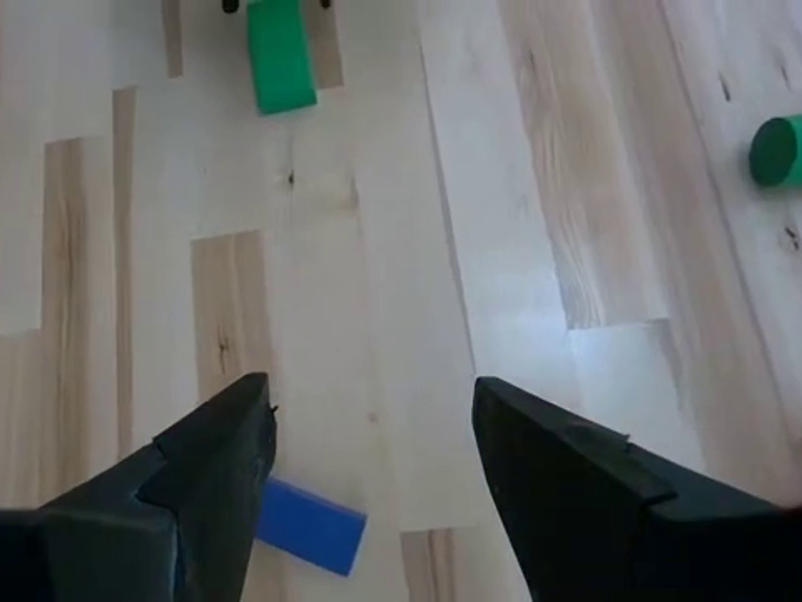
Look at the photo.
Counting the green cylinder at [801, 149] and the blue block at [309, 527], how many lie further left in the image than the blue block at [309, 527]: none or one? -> none
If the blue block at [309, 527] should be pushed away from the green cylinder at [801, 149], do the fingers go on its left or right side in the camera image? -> right
